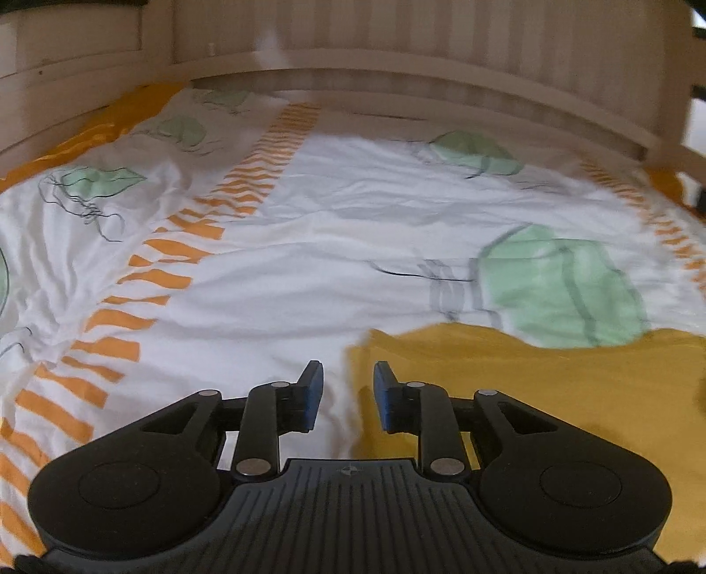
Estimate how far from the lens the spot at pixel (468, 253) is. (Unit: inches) 12.8 inches.
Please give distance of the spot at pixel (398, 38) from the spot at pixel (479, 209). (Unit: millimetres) 719 millimetres.
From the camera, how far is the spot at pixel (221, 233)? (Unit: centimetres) 31.8 centimetres.
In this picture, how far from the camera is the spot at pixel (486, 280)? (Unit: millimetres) 294 millimetres.
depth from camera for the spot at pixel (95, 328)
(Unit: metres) 0.217 metres.
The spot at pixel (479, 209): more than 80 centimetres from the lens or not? No.
